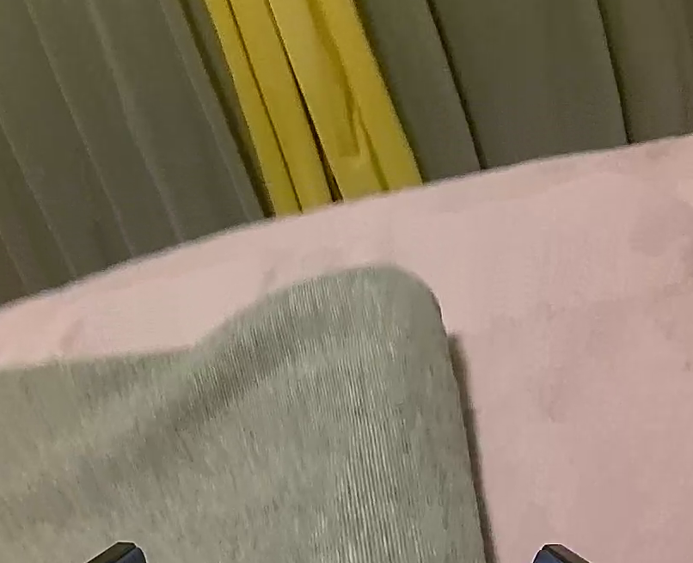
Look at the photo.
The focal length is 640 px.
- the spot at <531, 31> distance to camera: 106.8 centimetres
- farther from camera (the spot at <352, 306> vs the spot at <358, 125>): the spot at <358, 125>
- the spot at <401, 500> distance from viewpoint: 19.3 centimetres
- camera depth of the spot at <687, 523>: 19.3 centimetres
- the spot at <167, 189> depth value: 114.9 centimetres
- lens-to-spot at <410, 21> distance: 106.9 centimetres
